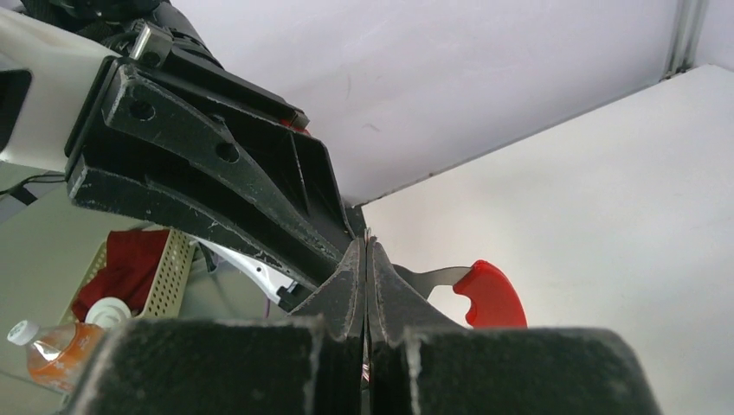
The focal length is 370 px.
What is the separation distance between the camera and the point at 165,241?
80.0 cm

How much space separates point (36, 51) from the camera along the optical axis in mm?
129

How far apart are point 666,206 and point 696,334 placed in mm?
193

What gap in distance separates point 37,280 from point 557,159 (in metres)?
1.19

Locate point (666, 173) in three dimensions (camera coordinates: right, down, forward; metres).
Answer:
(0.452, -0.052, 0.562)

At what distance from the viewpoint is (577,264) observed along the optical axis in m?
0.51

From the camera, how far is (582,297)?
480 mm

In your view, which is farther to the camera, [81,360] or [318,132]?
[318,132]

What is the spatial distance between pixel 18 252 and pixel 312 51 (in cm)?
92.4

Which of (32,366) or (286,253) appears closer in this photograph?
(286,253)

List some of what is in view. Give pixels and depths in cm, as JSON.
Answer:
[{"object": "bottle", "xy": [49, 353], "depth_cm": 51.8}]

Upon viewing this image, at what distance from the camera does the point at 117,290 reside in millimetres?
726

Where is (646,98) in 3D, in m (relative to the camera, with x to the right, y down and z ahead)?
(0.508, -0.200, 0.680)

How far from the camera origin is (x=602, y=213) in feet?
1.81

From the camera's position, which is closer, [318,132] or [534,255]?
[534,255]

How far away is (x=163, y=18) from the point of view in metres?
0.20

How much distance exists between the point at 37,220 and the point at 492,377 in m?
1.12

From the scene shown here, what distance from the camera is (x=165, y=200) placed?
153 mm
